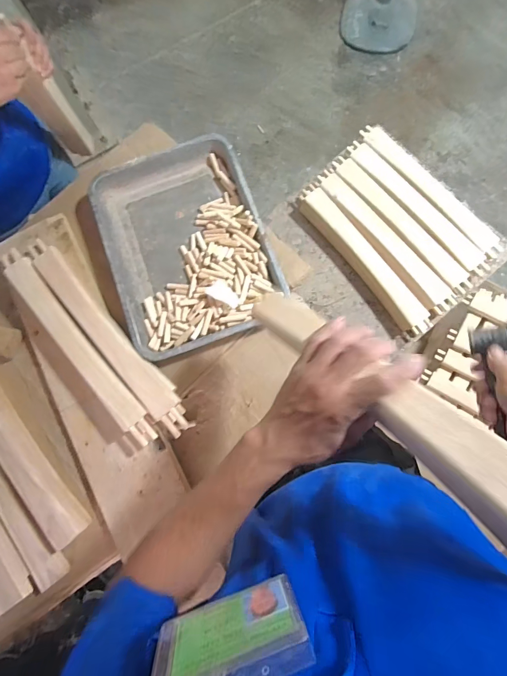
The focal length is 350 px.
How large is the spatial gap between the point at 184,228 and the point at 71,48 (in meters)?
1.69

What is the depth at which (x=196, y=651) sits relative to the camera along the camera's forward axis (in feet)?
0.75

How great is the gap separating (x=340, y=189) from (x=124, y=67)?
1.51m

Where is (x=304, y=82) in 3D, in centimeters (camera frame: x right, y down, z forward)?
(23.2, -116.5, 159.6)

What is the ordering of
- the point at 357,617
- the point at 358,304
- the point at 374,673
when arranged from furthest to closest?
the point at 358,304 > the point at 357,617 > the point at 374,673

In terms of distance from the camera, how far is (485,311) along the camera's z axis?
1082mm

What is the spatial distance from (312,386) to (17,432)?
57.5cm

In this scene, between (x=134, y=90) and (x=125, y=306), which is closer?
(x=125, y=306)

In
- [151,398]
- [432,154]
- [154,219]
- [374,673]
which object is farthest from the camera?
[432,154]

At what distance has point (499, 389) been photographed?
1.506ft

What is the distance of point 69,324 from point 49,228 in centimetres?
23.9

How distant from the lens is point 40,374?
671 mm

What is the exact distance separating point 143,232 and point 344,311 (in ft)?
1.52

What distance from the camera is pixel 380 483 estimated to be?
460 millimetres

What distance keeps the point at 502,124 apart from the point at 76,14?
2.07 meters

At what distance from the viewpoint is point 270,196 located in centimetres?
157.7

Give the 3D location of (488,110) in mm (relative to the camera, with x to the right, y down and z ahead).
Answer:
(1034, -1001, 1540)

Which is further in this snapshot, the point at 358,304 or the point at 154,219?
the point at 358,304

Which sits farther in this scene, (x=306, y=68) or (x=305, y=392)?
(x=306, y=68)

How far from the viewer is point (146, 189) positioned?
72.3 centimetres

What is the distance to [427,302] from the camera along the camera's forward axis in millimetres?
753

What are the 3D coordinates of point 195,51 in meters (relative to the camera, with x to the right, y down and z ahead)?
(-0.274, -1.345, 1.645)

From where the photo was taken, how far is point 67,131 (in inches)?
30.41
